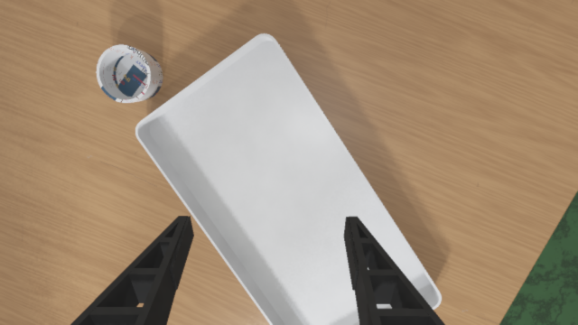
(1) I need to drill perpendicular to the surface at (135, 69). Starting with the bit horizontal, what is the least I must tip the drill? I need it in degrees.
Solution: about 90 degrees
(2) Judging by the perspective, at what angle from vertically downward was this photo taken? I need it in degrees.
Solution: about 12 degrees
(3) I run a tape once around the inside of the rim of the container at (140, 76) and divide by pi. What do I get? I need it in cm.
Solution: about 4 centimeters
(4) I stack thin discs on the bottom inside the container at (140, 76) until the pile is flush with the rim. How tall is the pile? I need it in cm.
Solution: about 2 centimeters
